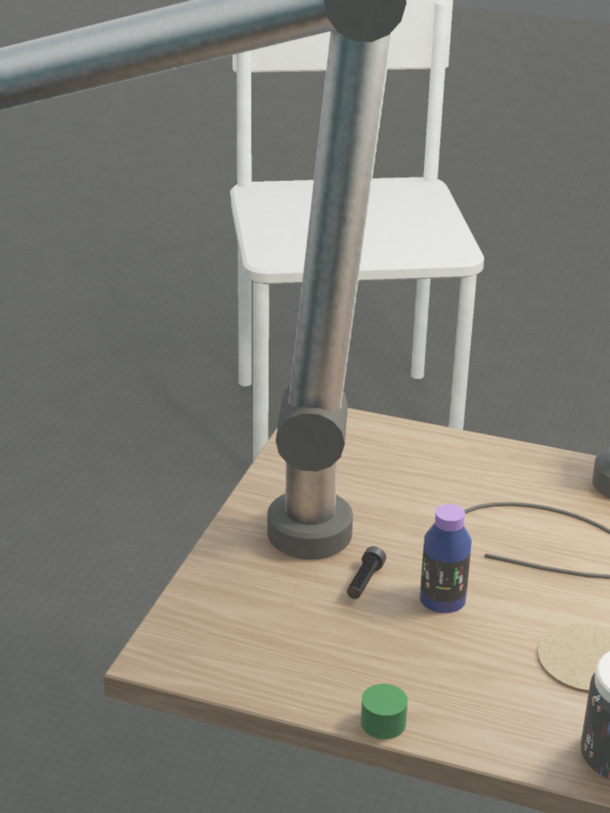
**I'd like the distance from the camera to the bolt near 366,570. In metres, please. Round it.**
roughly 1.5 m

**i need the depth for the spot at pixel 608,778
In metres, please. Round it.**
roughly 1.3 m

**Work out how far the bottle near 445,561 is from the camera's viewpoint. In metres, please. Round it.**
roughly 1.5 m

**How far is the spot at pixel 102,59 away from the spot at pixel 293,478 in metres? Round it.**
roughly 0.5 m

